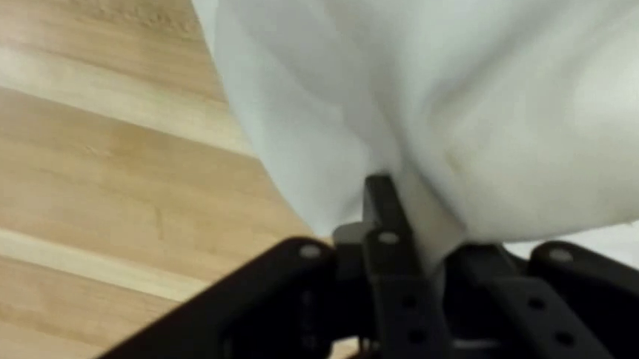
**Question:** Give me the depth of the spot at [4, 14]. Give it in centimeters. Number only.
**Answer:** 22.4

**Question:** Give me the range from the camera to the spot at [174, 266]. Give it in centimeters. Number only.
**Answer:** 32.5

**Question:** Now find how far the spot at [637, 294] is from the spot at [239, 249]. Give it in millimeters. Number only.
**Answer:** 227

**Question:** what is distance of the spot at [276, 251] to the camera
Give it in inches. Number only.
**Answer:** 4.7

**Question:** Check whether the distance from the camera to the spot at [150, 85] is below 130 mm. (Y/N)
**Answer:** N.

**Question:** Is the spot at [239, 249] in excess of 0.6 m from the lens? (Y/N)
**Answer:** N.

